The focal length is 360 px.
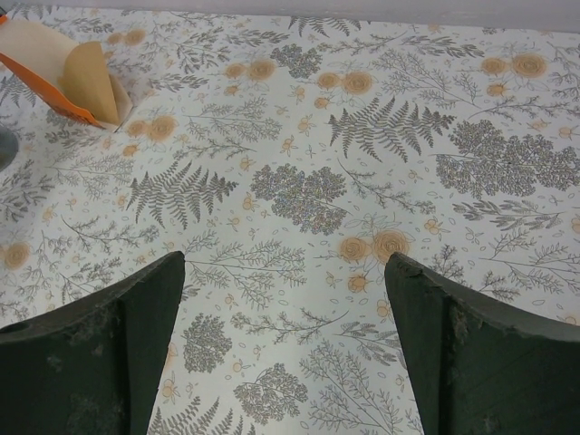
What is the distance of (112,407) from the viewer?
0.090 metres

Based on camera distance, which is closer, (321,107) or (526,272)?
(526,272)

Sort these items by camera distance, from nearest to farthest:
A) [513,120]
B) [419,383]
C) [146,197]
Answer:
[419,383] → [513,120] → [146,197]

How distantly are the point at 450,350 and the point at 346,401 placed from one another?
29.1cm

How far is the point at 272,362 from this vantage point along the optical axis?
370 mm

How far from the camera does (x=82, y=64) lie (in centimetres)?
49.4

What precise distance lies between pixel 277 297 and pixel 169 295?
272 mm

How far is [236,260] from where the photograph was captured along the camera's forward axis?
1.383 ft

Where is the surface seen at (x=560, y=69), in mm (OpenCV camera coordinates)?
(339, -186, 439)

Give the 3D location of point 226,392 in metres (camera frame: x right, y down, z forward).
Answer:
(-0.065, 0.181, 0.367)

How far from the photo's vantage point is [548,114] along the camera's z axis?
0.419m

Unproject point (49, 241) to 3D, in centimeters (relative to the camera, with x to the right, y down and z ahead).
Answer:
(-32.9, 3.1, 48.3)

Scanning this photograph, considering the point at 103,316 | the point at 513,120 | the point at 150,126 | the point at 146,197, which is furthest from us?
the point at 150,126

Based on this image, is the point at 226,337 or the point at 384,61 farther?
the point at 384,61

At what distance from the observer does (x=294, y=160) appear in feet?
1.507

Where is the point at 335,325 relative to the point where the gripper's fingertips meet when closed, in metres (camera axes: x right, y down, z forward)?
(0.052, 0.095, 0.224)

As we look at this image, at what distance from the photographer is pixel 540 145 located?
0.406 m

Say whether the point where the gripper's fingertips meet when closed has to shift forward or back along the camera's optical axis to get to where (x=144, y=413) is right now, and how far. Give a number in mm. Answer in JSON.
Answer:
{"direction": "back", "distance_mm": 41}

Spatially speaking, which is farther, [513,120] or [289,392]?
[513,120]

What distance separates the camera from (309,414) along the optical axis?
0.345 meters

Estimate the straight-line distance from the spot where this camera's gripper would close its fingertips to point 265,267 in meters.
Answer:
0.266

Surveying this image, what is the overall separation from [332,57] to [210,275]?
35.2 cm

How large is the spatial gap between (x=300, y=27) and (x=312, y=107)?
15.9 cm

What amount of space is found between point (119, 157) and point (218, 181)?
0.169m

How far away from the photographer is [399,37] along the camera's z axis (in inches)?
19.88

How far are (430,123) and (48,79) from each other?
539 millimetres

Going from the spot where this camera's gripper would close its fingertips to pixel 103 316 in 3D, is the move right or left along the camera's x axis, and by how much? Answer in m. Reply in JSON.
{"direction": "left", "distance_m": 0.043}
